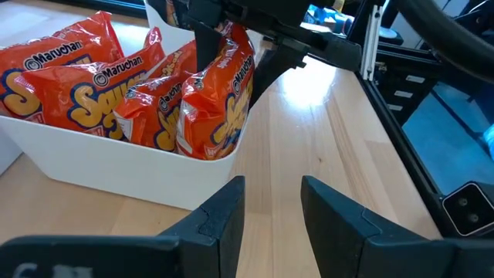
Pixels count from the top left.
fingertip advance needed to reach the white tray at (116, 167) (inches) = 3.3
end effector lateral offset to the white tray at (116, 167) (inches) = 4.6 left
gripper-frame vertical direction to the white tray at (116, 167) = down
